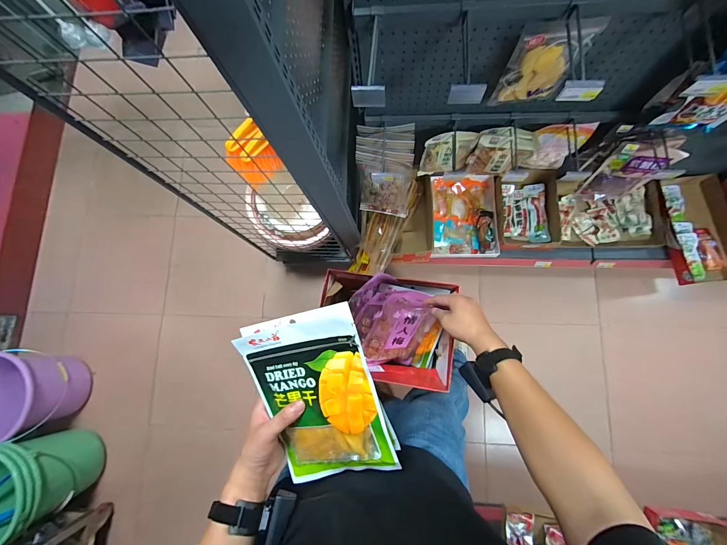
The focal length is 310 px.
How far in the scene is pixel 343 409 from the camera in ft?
1.390

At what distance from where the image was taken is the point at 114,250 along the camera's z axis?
1620 millimetres

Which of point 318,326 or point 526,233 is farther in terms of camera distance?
point 526,233

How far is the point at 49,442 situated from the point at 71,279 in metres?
0.757

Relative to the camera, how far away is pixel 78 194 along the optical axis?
160.3 cm

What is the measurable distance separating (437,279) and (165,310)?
1279 millimetres

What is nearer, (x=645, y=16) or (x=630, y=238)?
(x=645, y=16)

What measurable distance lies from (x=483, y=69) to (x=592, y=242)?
836 millimetres

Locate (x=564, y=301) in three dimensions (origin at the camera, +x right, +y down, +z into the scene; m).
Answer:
(0.857, 0.124, 1.340)

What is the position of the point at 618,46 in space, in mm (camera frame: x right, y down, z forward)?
(567, -501, 699)

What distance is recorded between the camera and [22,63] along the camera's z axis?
39.8 centimetres

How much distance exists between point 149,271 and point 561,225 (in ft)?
6.228

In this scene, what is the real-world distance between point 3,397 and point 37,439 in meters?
0.217

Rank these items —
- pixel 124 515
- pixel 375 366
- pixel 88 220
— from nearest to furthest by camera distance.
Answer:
pixel 375 366 → pixel 124 515 → pixel 88 220

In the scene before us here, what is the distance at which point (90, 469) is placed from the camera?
1301 millimetres

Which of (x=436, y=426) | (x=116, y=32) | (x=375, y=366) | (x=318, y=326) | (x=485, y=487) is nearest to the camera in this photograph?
(x=318, y=326)

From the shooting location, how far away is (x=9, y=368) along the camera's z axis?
119.3cm

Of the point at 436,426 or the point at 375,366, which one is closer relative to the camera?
the point at 436,426

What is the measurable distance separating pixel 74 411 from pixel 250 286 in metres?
0.928

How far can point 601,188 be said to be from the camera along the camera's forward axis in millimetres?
1032

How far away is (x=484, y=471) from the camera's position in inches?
48.68

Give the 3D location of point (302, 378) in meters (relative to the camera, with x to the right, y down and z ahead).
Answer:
(-0.083, 0.145, 0.433)

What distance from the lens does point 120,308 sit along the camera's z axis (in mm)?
1549
